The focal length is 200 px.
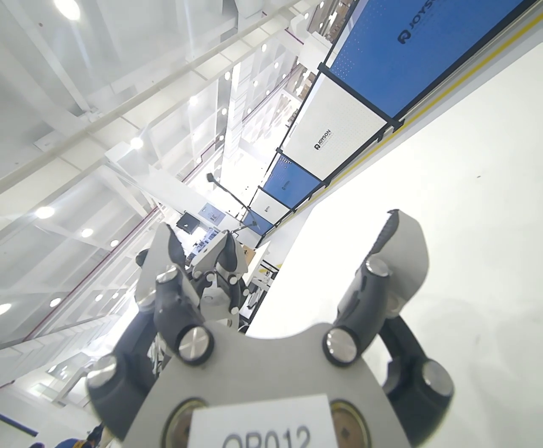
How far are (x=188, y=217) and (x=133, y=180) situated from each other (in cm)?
151.0

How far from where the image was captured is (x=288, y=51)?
23.044 feet

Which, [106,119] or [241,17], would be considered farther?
[241,17]

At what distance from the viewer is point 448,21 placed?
4.551 ft

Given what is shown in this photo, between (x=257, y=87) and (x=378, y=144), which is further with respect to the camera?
(x=257, y=87)

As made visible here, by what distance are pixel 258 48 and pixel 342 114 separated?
19.274 ft

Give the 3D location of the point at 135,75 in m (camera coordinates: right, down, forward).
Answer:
(-3.381, -3.320, 4.541)

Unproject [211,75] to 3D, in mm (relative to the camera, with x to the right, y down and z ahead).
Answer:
(-1785, -3859, 5329)

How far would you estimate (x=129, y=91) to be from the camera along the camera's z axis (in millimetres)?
4652

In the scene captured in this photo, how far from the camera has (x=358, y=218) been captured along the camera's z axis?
409mm

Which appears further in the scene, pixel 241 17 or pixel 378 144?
pixel 241 17

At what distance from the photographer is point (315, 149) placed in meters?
2.696

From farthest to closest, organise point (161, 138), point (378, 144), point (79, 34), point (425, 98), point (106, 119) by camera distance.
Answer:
point (161, 138) → point (106, 119) → point (79, 34) → point (378, 144) → point (425, 98)

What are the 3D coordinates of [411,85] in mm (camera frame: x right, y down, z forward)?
(1233, -1162, 1741)

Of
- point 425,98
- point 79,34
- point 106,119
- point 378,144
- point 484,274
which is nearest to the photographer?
point 484,274

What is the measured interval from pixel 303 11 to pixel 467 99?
30.166 ft

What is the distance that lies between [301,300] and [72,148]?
550.1cm

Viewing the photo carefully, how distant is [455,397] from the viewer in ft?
0.428

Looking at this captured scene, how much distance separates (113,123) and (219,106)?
3.405m

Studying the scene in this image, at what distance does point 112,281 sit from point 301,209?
23.171 feet

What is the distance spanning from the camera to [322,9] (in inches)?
263.94

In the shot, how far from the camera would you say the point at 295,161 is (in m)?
3.031

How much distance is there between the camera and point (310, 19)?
684.0 cm
